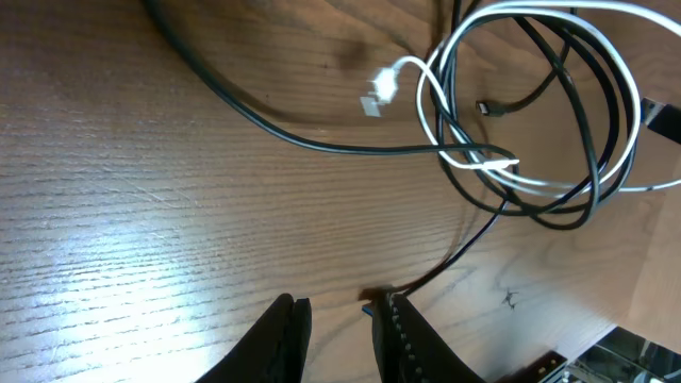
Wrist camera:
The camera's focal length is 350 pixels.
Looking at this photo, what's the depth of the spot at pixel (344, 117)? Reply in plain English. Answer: Its depth is about 20.8 cm.
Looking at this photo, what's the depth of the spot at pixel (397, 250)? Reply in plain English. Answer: Its depth is about 26.7 cm.
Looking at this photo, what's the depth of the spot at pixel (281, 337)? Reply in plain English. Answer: Its depth is about 7.2 cm.
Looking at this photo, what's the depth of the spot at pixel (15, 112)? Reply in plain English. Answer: Its depth is about 12.6 cm.
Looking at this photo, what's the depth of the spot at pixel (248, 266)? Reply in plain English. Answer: Its depth is about 19.7 cm.
